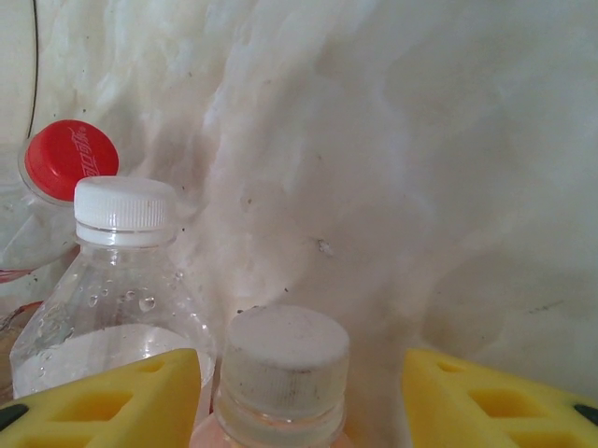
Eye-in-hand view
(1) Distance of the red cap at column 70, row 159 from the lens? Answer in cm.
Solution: ~13.6 cm
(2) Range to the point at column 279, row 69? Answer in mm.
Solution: ~122 mm
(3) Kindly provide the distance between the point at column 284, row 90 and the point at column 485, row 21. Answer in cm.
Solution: ~6.1 cm
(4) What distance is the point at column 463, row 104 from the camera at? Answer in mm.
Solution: ~91 mm
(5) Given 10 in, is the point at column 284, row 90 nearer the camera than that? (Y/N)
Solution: Y
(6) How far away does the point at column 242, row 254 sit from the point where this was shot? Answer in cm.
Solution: ~14.1 cm
